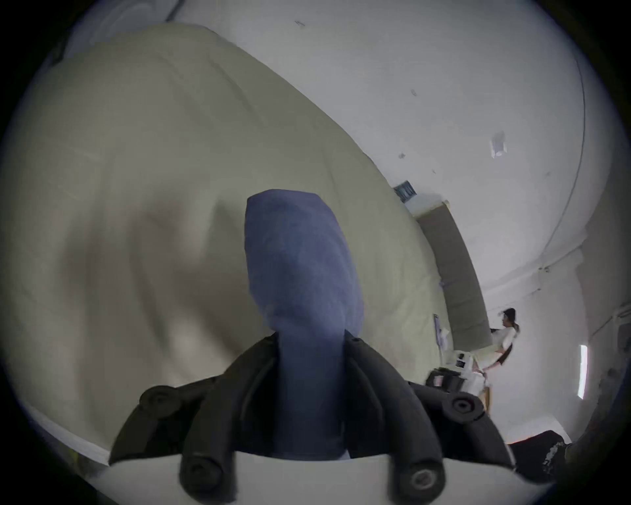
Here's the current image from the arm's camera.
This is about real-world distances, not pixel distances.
d(the spot at (214,358), the spot at (331,394)) - 12 cm
true distance the spot at (180,354) to the spot at (413,349) - 59 cm
farther from viewpoint the spot at (180,354) vs the spot at (413,349) - The spot at (413,349)
Distance (the spot at (418,172), the spot at (246,159)) - 131 cm
the spot at (236,178) distance from viewpoint - 23 cm
